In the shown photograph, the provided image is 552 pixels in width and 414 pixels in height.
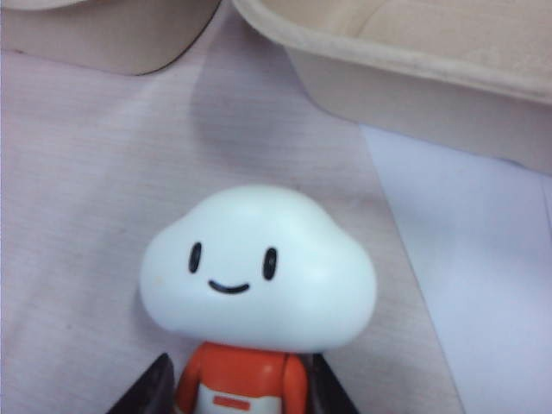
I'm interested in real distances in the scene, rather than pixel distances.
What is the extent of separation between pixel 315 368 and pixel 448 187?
70mm

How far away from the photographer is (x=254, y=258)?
0.086 metres

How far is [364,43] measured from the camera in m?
0.087

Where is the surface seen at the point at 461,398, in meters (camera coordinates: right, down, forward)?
(0.045, 0.048, 0.098)

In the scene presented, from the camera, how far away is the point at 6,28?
147mm

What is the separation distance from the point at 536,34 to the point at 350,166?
8.3cm

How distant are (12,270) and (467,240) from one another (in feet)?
0.483

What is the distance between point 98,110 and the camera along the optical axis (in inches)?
6.28

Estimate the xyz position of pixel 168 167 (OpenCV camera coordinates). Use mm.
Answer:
(-41, -14, 142)

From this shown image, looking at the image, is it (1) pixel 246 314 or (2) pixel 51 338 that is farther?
(2) pixel 51 338

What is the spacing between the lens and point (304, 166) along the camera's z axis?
13.3cm

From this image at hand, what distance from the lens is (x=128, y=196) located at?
13.9 cm

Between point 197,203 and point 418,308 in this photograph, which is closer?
point 418,308

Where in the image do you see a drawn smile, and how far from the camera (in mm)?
(228, 289), 85 mm

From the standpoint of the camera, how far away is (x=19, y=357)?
0.120 meters

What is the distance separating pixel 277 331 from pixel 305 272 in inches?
0.55

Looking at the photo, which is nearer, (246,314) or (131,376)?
(246,314)

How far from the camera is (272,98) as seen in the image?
14.8 centimetres
